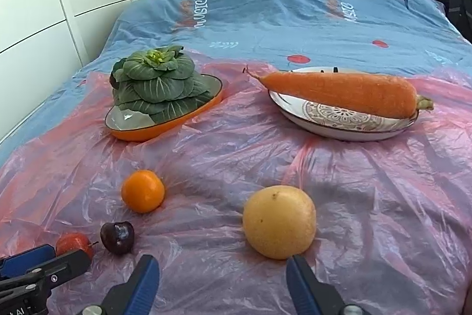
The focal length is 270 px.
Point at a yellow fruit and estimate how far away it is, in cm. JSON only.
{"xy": [279, 220], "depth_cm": 16.2}
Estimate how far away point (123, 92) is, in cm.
31.1
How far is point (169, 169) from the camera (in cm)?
25.1
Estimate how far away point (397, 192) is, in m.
0.170
